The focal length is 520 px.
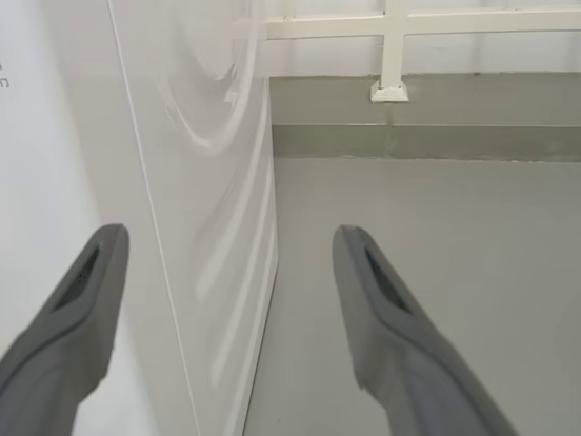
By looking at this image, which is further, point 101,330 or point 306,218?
point 306,218

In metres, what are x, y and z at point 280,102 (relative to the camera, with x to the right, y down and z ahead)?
(-0.021, -0.234, 1.029)

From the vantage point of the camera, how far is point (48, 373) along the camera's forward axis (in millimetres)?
66

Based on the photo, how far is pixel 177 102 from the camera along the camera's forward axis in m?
0.282

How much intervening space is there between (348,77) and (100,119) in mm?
956

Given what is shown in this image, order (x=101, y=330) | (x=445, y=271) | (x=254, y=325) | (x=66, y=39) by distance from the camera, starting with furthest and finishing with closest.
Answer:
(x=445, y=271) → (x=254, y=325) → (x=66, y=39) → (x=101, y=330)

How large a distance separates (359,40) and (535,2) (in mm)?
323

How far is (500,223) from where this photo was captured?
2.790ft

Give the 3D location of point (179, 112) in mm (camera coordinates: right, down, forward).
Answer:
(-64, -61, 287)

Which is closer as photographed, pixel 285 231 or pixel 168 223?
pixel 168 223

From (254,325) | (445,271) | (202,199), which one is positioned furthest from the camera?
(445,271)

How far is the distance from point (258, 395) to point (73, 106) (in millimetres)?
488

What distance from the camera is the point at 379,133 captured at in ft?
3.192

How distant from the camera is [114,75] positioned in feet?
0.661

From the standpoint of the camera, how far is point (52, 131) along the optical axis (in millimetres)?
173

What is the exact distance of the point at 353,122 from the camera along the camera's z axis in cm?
97.1

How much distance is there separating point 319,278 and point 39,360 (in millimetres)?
685

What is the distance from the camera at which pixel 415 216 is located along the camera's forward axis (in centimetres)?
86.4

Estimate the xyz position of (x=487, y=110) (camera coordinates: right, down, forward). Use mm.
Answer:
(378, -211, 1035)

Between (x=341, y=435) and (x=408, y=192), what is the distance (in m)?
0.477

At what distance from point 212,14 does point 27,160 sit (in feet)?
0.669

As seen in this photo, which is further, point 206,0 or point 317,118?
point 317,118

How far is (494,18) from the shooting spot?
934mm
